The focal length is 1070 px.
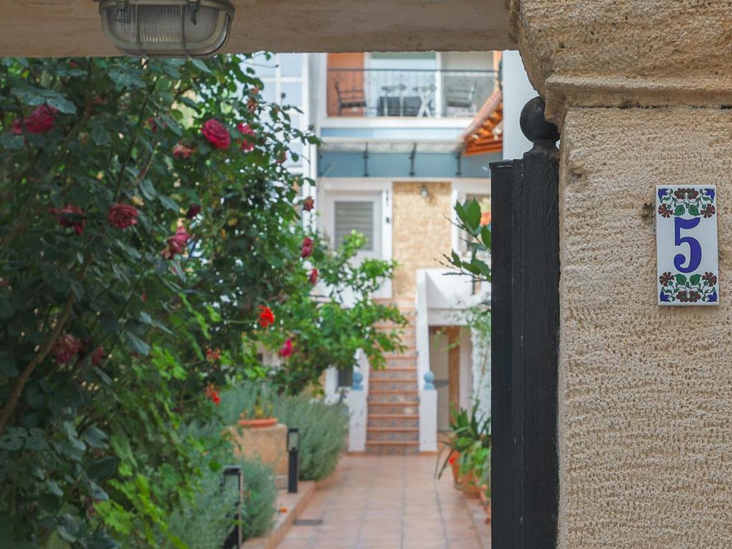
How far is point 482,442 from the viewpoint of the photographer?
282 inches

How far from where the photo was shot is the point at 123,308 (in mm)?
3177

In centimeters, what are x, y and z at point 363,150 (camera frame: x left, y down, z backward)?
(5, -223, -1937)

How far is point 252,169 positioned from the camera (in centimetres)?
495

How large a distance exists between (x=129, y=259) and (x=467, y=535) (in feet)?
18.6

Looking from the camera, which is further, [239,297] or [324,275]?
[324,275]

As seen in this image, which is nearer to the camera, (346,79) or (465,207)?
(465,207)

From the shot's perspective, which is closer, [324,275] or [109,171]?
[109,171]

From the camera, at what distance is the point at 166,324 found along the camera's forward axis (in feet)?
13.5

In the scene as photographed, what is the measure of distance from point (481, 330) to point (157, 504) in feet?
19.8

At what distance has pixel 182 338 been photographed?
4225 millimetres

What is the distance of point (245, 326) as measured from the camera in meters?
5.15

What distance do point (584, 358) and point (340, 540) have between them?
7.01 m

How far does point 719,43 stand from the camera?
1.52m

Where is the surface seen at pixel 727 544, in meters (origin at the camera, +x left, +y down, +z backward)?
(-0.51, 0.38, -1.50)

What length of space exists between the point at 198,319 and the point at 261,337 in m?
2.01

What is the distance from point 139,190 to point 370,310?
1019 centimetres

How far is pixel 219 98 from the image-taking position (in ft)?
13.7

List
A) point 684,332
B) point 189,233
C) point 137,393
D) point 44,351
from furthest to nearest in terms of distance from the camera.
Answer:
point 189,233, point 137,393, point 44,351, point 684,332

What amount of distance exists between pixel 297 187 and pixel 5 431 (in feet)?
10.4

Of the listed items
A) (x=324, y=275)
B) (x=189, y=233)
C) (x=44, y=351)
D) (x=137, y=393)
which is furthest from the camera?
(x=324, y=275)

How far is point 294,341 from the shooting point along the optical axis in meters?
12.2

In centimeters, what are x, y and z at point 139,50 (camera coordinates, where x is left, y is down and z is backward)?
(40, -40, -194)
